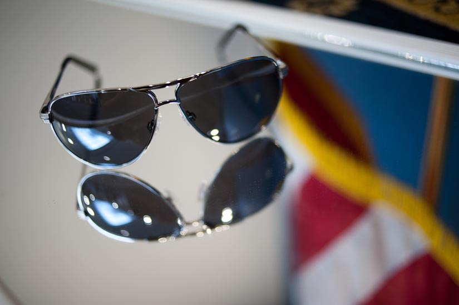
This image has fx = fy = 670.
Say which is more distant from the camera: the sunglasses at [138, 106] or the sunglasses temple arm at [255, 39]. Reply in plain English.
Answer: I think the sunglasses temple arm.
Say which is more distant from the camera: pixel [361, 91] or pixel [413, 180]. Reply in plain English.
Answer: I think pixel [361, 91].
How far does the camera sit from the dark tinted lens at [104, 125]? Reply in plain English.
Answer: The depth is 367 mm.
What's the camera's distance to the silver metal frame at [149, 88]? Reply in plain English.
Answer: The silver metal frame at [149, 88] sits about 369 mm away.
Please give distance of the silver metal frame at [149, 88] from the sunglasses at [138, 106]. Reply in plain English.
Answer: Roughly 12 mm.
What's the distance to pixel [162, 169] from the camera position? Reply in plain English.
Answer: Pixel [162, 169] sits about 356 mm away.
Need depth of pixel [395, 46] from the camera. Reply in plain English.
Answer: Around 402 mm.
